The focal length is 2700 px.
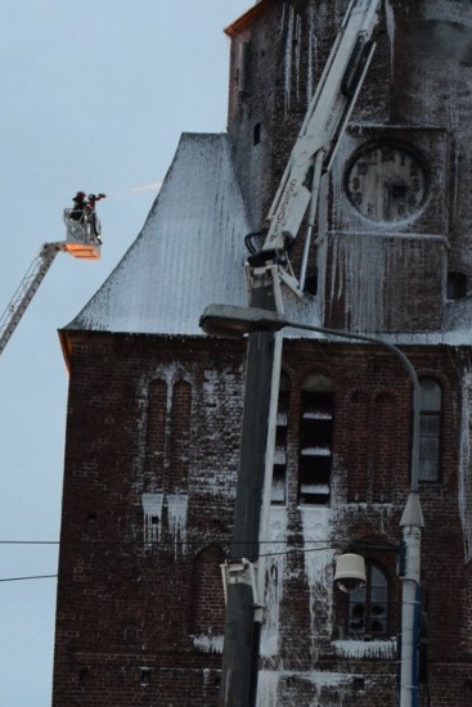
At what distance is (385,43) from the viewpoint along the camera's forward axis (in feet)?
177

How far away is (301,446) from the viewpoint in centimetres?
5132

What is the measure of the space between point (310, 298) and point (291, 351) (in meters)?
1.43

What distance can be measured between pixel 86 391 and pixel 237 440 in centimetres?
309

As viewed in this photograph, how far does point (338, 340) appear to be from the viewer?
51760 mm

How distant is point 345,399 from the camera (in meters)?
51.5

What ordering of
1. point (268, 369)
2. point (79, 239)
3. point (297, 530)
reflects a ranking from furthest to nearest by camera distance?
point (79, 239) → point (297, 530) → point (268, 369)

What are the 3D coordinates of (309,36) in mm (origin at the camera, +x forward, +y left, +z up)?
(54369, -1469, 6312)

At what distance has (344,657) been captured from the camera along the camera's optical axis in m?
49.8

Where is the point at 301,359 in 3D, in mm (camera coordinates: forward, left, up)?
(51546, -1249, -110)

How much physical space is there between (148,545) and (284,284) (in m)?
6.23

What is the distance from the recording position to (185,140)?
5629 centimetres

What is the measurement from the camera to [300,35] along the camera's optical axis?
2146 inches

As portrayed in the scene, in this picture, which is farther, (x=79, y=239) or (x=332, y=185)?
(x=79, y=239)

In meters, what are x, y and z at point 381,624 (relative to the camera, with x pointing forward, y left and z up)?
(50.25, -2.71, -5.05)

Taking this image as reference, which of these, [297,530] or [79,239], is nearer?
[297,530]

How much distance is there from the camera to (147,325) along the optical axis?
171 ft

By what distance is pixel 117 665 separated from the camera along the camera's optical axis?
164 feet

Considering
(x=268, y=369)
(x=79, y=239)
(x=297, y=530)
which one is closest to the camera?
(x=268, y=369)

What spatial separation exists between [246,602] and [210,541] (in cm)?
1263

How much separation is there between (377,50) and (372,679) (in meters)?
12.7

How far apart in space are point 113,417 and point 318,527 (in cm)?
447
